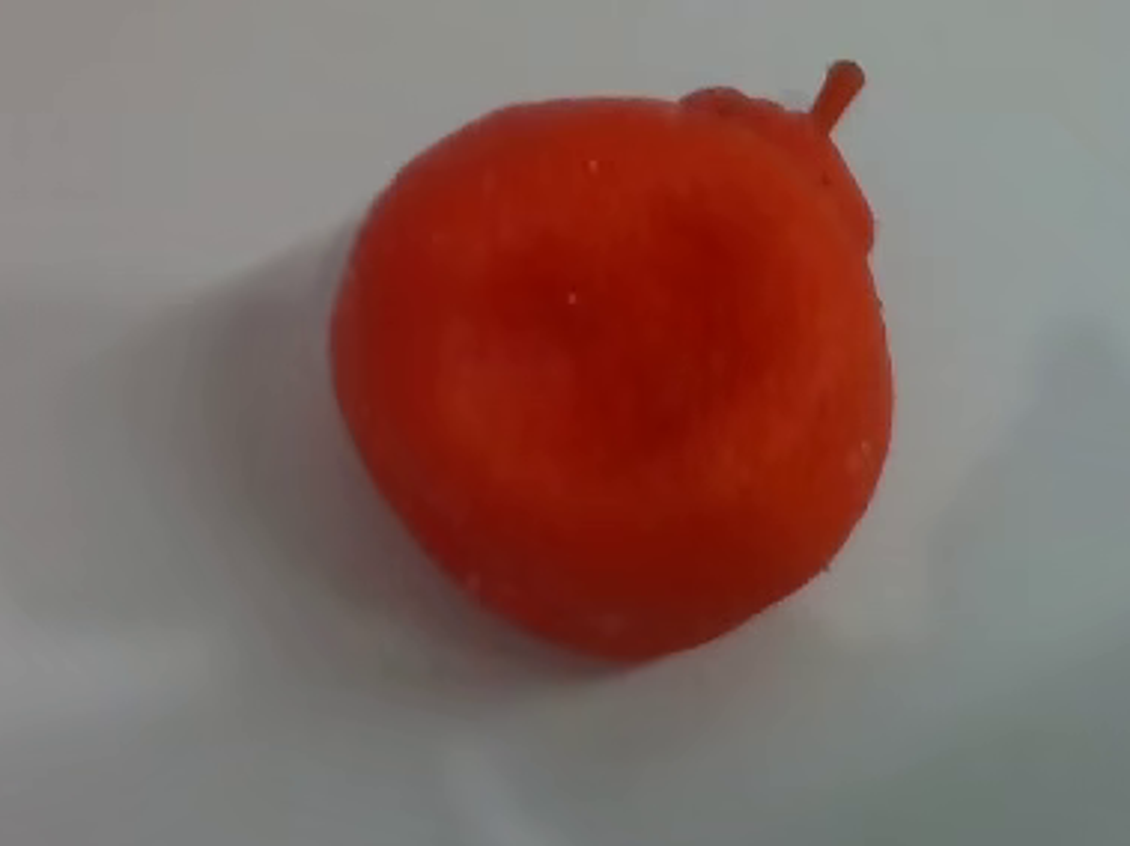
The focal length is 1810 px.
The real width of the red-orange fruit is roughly 0.079 meters.
